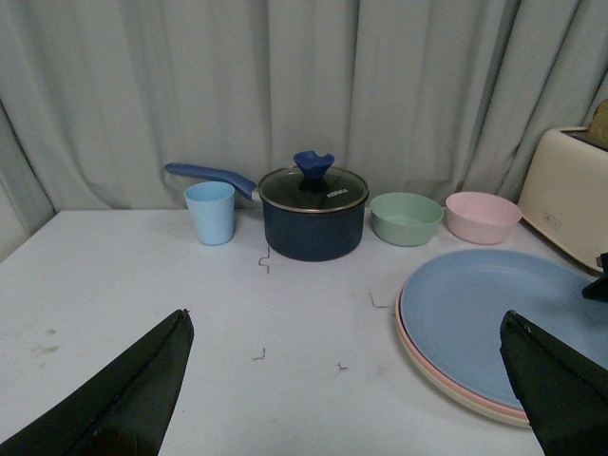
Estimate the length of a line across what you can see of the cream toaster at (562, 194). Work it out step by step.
Actual span ≈ 20.0 cm
Edges: (562, 127), (562, 250)
Apparent span = 250 - 127 = 123 px
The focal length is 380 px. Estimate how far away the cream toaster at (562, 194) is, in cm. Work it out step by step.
Distance = focal length * actual span / apparent span = 380 * 20.0 / 123 = 61.8 cm
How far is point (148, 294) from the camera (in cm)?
50.5
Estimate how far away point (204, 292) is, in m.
0.51
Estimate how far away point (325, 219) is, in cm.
52.2
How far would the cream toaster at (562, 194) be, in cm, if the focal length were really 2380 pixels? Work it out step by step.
Distance = focal length * actual span / apparent span = 2380 * 20.0 / 123 = 387.0 cm
